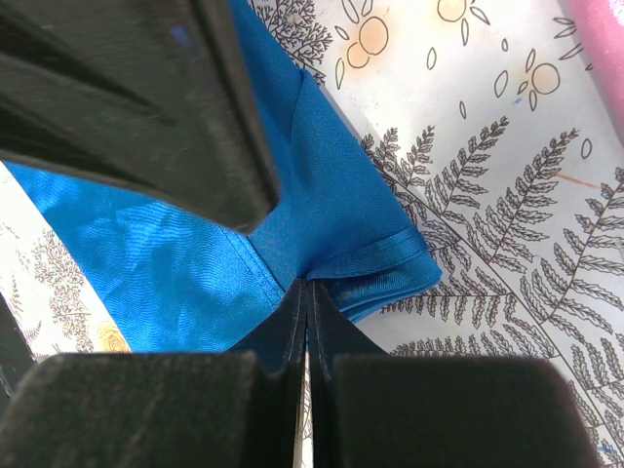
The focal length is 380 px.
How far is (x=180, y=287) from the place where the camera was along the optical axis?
0.606 ft

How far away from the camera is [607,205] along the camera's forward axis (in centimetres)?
10.5

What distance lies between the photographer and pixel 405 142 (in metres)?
0.126

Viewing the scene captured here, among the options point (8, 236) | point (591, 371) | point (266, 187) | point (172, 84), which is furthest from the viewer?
point (8, 236)

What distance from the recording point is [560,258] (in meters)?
0.113

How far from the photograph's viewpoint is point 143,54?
0.224 feet

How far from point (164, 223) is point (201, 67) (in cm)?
12.4

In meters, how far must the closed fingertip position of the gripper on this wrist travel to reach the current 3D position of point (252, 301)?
0.031

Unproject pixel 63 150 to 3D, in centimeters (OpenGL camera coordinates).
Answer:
(-5.3, 1.9, -8.1)

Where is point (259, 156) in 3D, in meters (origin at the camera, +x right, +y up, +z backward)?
(-0.012, 0.019, -0.087)

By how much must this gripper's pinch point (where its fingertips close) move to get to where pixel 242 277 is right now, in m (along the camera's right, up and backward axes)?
(-0.029, 0.002, -0.017)

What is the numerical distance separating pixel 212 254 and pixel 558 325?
0.439 feet

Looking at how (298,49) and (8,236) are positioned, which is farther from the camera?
(8,236)

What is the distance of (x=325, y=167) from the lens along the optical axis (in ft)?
0.420

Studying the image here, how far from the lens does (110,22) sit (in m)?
0.064

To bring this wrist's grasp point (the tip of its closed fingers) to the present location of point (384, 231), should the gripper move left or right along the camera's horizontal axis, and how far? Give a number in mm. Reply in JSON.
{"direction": "right", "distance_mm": 25}

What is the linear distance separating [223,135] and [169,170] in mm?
18

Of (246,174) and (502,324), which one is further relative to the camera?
(502,324)

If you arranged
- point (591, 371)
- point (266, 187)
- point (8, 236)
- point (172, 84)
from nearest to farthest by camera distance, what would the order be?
1. point (172, 84)
2. point (266, 187)
3. point (591, 371)
4. point (8, 236)

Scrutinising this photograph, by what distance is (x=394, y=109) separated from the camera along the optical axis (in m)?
0.125

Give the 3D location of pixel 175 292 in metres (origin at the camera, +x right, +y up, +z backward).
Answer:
(-0.067, -0.027, -0.188)

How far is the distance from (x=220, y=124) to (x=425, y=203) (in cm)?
7.6

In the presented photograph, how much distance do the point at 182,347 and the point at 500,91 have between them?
0.578 feet

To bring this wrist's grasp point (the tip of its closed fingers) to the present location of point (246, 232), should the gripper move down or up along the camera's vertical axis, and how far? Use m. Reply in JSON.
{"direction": "up", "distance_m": 0.021}

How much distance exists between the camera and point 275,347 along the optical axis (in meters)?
0.081

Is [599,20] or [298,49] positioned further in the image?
[298,49]
